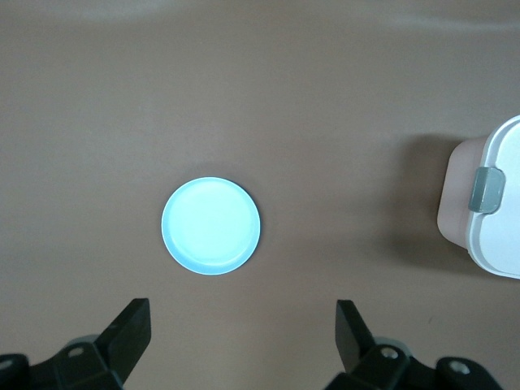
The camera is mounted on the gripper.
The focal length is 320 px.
the light blue plate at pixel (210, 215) left/right of gripper = left
gripper approach distance the light blue plate (centimeters) = 44.0
